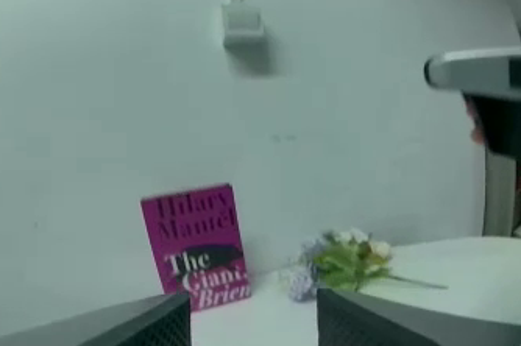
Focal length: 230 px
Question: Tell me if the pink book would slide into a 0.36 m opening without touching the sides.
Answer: yep

